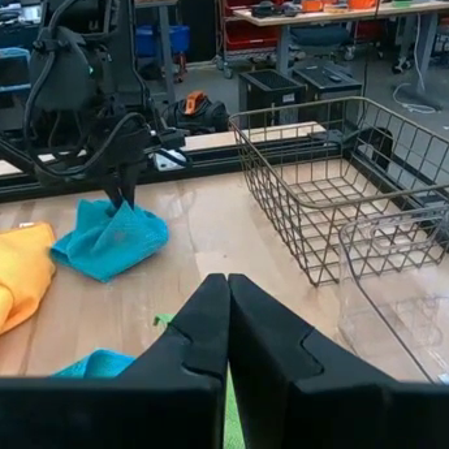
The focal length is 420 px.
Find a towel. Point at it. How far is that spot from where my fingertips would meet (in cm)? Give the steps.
Where the fingertips would meet: pixel (230, 289), depth ≈ 10.9 cm
Towel: pixel (102, 241), depth ≈ 51.6 cm
Forward = object depth − fingertip depth = 51.6 − 10.9 = 40.7 cm
Right of the fingertips ≈ -11.8 cm
Down from the fingertips ≈ 1.1 cm
Distance = √(forward² + right² + down²) = √(40.7² + (-11.8)² + 1.1²) = 42.4 cm
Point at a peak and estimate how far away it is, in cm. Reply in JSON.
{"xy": [117, 215], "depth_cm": 51.5}
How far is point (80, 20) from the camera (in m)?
0.45
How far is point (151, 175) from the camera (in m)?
0.71
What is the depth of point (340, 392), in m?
0.05
